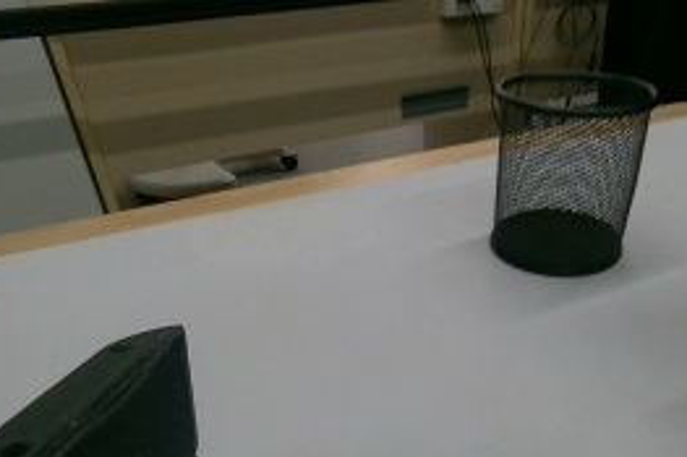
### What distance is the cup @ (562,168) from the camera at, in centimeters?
I'd estimate 30.3 cm.

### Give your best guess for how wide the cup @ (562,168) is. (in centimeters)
That'd be about 7.9 cm.

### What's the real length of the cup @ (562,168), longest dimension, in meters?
Roughly 0.124 m at its longest.

